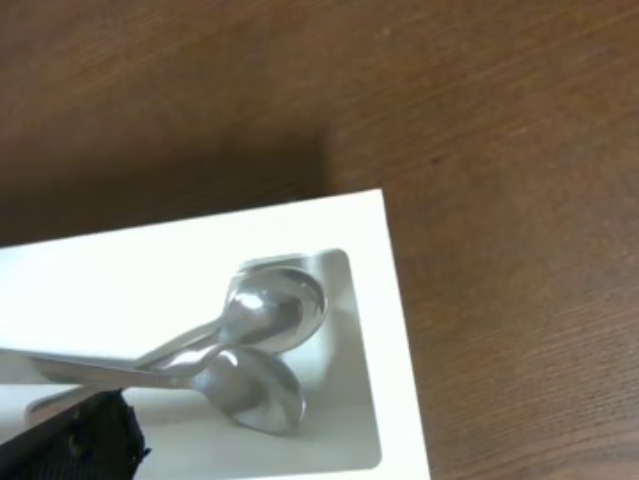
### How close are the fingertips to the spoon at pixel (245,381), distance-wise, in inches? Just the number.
8.0

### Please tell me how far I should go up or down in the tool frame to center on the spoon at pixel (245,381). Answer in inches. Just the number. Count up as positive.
-4.6

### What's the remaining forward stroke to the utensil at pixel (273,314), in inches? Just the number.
6.1

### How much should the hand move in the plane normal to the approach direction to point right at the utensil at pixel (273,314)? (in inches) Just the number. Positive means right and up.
-2.5, -3.4

